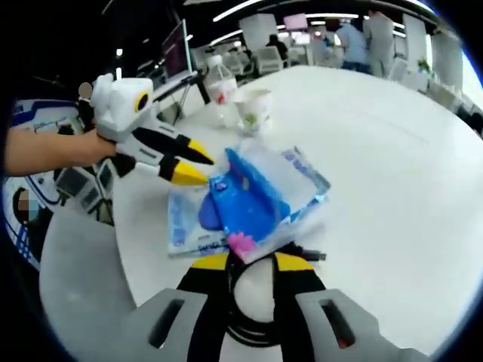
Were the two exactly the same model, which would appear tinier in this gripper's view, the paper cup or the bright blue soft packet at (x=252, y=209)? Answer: The paper cup.
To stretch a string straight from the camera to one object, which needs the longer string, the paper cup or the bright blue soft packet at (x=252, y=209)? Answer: The paper cup.
